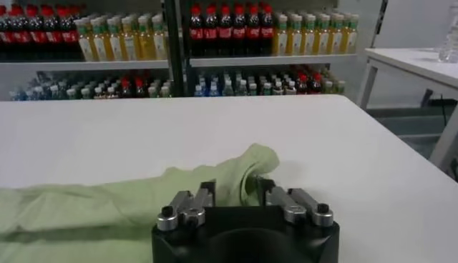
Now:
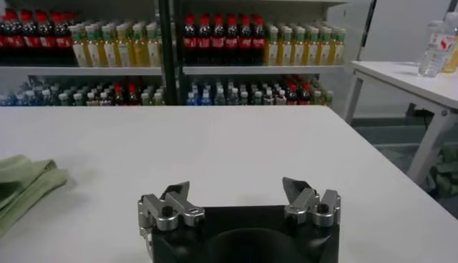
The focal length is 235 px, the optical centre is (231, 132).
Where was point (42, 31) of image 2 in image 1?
[48, 25]
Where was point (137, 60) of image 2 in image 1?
[143, 53]
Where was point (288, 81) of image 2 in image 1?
[298, 72]
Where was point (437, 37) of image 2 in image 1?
out of view
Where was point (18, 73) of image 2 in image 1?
[26, 69]
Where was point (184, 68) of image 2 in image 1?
[191, 60]
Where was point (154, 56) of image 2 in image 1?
[161, 48]
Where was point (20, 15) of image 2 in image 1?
[26, 10]
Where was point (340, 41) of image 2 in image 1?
[352, 28]
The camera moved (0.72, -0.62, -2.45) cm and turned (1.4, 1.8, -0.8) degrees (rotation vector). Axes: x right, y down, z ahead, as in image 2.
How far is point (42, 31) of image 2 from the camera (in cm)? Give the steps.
Same point in image 1: (48, 25)
Lens distortion: small
Corrected for the turn = (48, 25) rotated by (-1.4, -1.8, 0.8) degrees = (39, 27)
Disparity in y = 27 - 31 = -4 px, too small to triangulate
Depth by eye: about 111.7 cm
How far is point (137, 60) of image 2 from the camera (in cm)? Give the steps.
Same point in image 1: (143, 53)
Lens distortion: small
Corrected for the turn = (143, 53) rotated by (-1.4, -1.8, 0.8) degrees = (136, 57)
Disparity in y = 57 - 60 = -3 px, too small to triangulate
Depth by eye: about 121.9 cm
